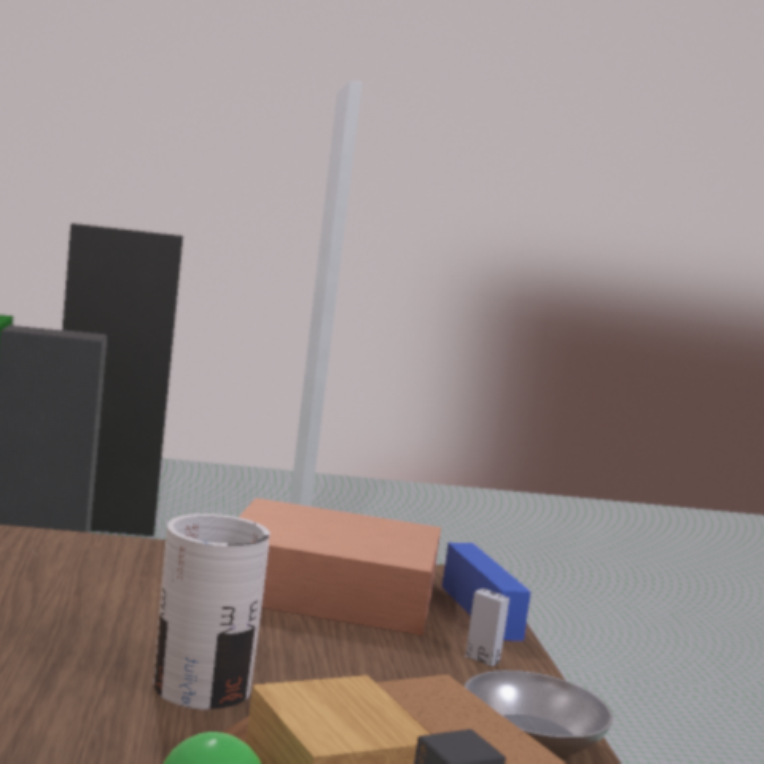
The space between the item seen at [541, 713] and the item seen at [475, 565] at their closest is 12.5 cm.
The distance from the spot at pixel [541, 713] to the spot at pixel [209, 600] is 24.2 cm.
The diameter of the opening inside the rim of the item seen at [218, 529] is 6.0 cm.
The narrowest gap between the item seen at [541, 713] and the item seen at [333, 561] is 12.7 cm.
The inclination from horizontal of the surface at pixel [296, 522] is 0°.
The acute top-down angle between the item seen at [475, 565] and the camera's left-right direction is 72°.
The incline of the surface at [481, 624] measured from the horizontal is 90°.
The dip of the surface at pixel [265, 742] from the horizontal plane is 90°.
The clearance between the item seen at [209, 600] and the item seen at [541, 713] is 14.0 cm.
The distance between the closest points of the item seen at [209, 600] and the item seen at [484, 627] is 18.6 cm.
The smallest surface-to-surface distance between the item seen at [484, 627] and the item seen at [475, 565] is 3.8 cm.
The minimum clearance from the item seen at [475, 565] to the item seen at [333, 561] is 0.8 cm.
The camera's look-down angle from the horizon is 9°.
